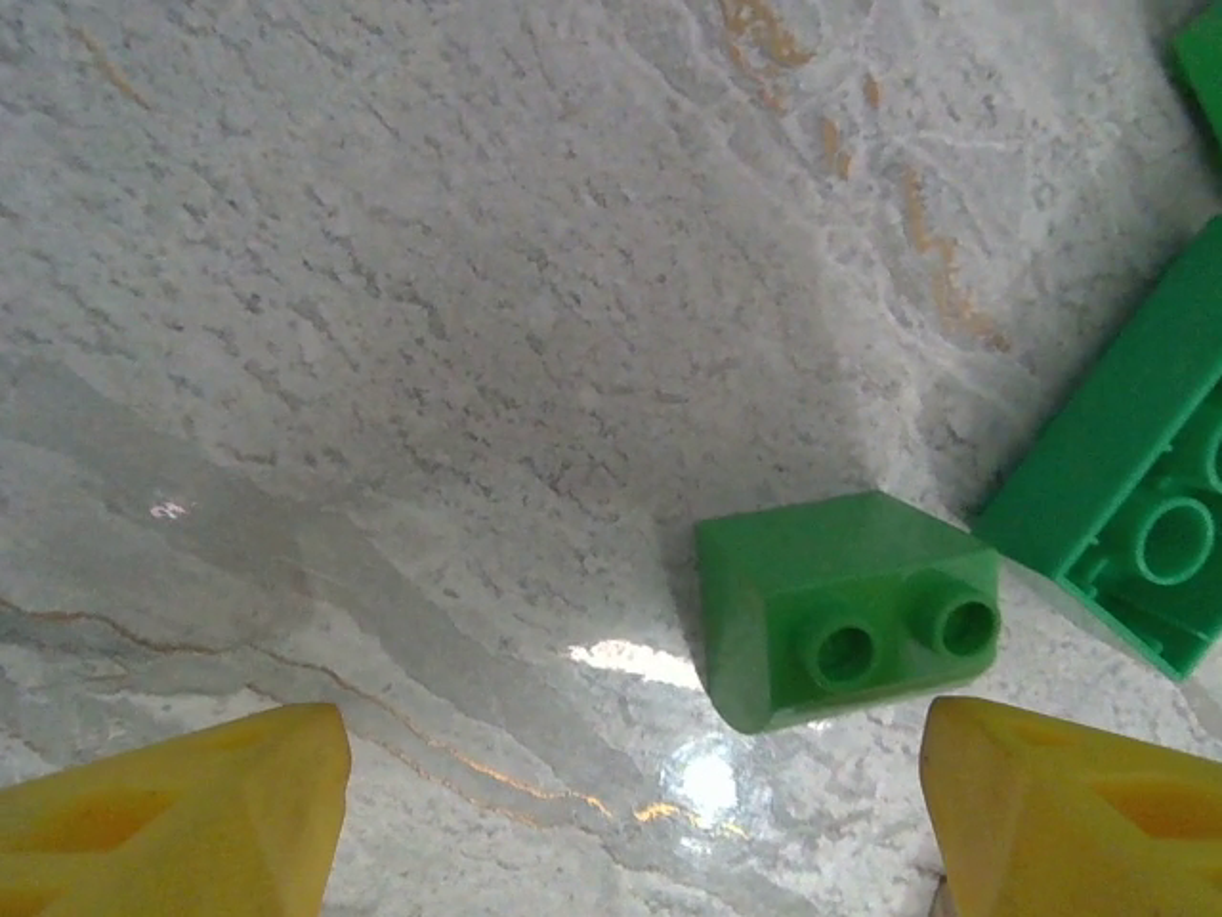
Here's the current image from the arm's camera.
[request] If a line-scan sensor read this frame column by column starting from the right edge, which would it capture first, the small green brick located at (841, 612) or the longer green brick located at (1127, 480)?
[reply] the longer green brick
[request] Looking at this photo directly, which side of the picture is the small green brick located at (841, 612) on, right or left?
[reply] right
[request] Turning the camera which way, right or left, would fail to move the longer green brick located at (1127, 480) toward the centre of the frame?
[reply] left
